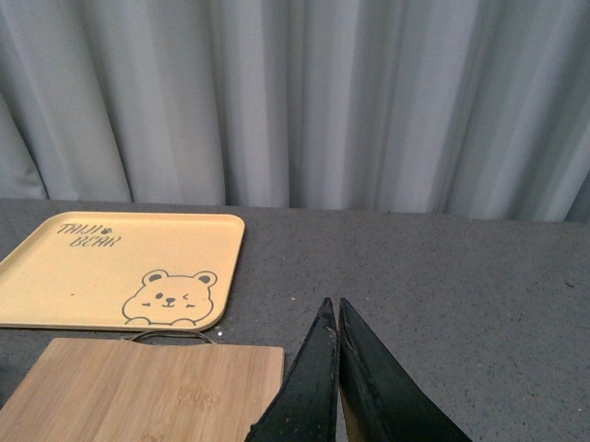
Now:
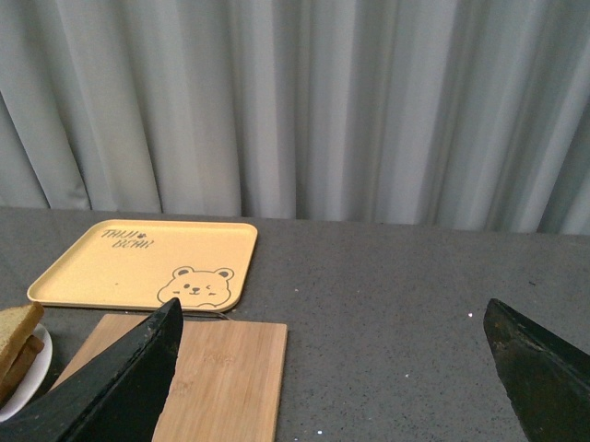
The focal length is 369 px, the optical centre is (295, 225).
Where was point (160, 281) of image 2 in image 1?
[127, 290]
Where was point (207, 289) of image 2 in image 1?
[185, 300]
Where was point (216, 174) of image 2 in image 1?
[194, 156]
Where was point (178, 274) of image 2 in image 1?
[149, 281]
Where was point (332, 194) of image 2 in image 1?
[331, 179]
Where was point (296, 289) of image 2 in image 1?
[292, 297]
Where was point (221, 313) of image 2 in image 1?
[201, 333]
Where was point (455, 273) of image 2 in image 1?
[479, 274]
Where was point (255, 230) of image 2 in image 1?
[242, 223]
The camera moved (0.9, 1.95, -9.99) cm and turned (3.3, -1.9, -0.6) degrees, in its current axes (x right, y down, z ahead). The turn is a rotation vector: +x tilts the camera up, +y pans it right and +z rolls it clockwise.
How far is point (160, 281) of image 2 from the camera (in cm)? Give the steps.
In image 1: (127, 290)
Lens distortion: small
Corrected for the turn = (127, 290) rotated by (-3.3, 1.9, 0.6) degrees = (139, 309)
Parallax in y = 309 - 281 = 28 px
Pixels from centre = 309 - 225 = 84 px
Depth = (focal length * move down - pixels from centre * move ahead) / parallax = (369 * 1.95 - 84 * (-9.99)) / 28 = (719.55 - (-839.16)) / 28 = 1558.71 / 28 = 55.7 cm
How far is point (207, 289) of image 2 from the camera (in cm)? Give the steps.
In image 1: (185, 300)
Lens distortion: small
Corrected for the turn = (185, 300) rotated by (-3.3, 1.9, 0.6) degrees = (196, 320)
Parallax in y = 320 - 289 = 31 px
Pixels from centre = 320 - 225 = 95 px
Depth = (focal length * move down - pixels from centre * move ahead) / parallax = (369 * 1.95 - 95 * (-9.99)) / 31 = (719.55 - (-949.05)) / 31 = 1668.6 / 31 = 53.8 cm
